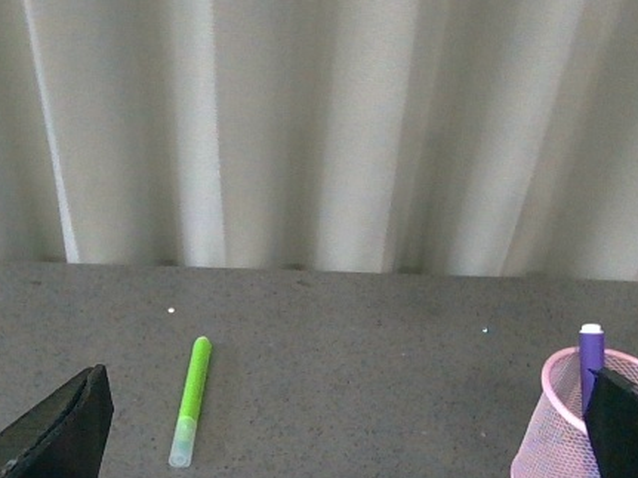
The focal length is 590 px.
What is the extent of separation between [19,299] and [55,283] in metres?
0.040

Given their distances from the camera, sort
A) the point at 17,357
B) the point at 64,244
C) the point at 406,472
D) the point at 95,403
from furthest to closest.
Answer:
the point at 64,244, the point at 17,357, the point at 406,472, the point at 95,403

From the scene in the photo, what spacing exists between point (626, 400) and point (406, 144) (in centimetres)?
51.3

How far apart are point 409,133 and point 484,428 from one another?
0.282m

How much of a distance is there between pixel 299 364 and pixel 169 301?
0.159m

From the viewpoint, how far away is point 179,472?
16.01 inches

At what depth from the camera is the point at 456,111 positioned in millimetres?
613

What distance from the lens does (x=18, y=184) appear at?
624 mm

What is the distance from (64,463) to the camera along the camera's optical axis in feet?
0.260

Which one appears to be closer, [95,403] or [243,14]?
[95,403]

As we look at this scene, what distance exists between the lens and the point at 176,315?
568 mm

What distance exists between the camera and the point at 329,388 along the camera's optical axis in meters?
0.496

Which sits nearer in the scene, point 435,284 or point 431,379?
point 431,379

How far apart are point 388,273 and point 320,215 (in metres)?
0.103

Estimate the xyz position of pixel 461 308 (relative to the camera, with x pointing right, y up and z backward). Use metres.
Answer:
(0.146, -0.073, -0.618)

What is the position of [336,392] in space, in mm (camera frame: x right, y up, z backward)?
(14, -129, -491)

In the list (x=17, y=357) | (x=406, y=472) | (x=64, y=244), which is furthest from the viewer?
(x=64, y=244)

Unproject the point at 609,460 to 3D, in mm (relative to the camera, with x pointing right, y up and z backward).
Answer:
(46, -35, -94)

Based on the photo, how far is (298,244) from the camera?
0.669 m

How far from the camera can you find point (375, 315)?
593 millimetres

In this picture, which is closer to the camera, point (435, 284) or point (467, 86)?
point (467, 86)

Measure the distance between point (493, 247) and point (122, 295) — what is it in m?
0.398

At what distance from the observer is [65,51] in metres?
0.522
